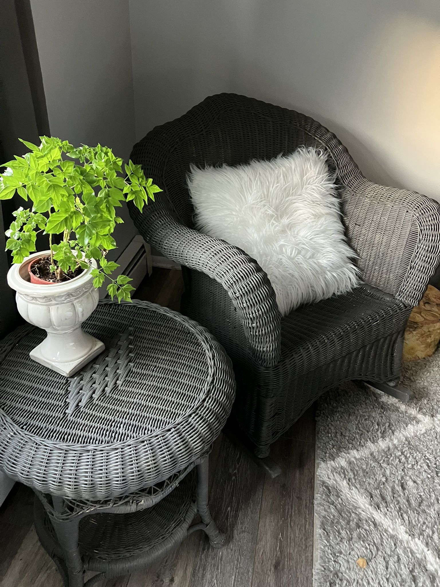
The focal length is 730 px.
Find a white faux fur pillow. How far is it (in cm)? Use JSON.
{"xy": [280, 223], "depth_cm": 212.6}
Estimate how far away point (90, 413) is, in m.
1.55
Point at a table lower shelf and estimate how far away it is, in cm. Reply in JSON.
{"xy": [127, 532], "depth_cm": 175.1}
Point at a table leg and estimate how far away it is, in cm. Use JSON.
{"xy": [205, 508], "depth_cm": 177.4}
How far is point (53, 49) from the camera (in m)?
1.98
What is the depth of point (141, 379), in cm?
162.4
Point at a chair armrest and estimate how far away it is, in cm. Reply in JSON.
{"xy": [227, 275], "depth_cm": 178.2}
